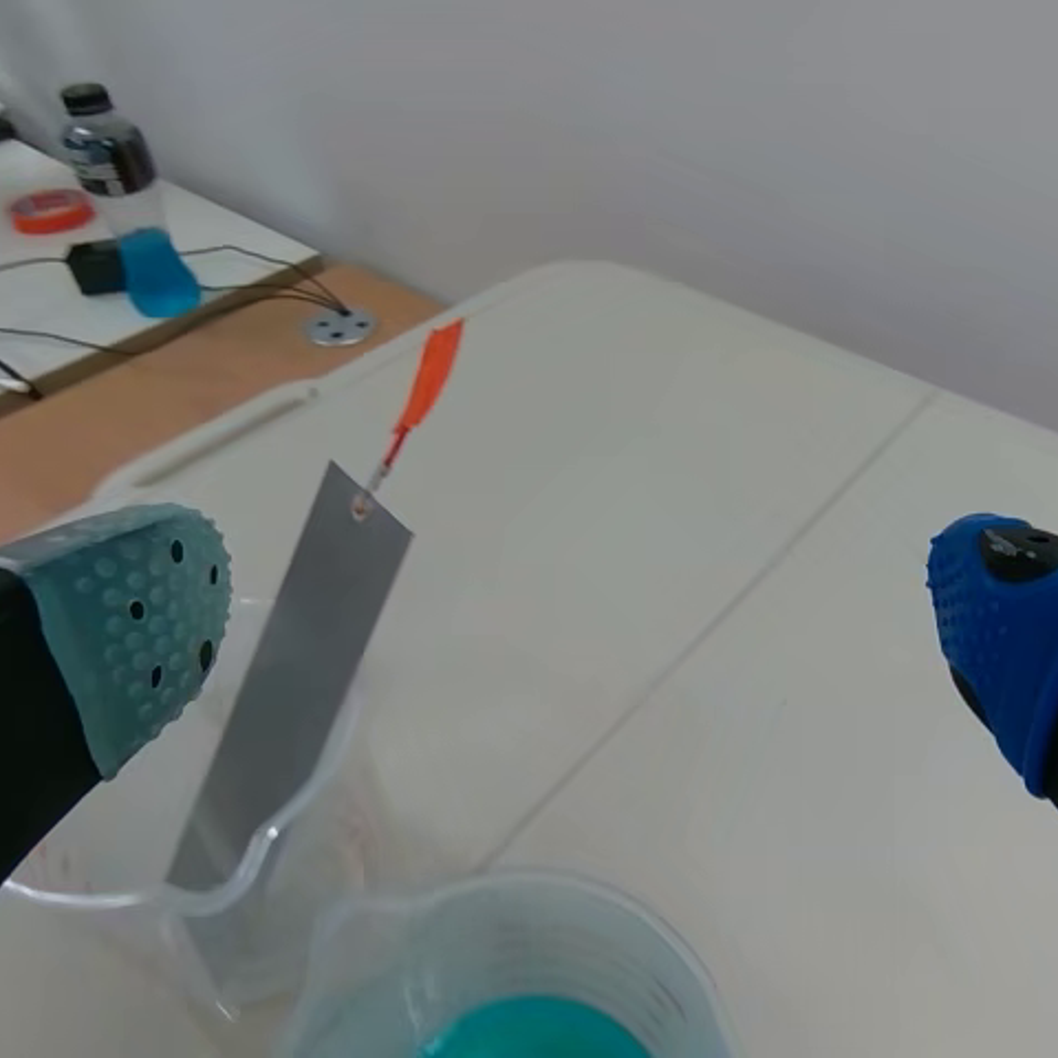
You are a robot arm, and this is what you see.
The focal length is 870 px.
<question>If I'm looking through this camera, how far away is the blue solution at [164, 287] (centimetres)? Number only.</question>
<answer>90.9</answer>
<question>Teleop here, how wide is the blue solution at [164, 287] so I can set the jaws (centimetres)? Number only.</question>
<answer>6.1</answer>
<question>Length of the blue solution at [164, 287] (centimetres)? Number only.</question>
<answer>8.7</answer>
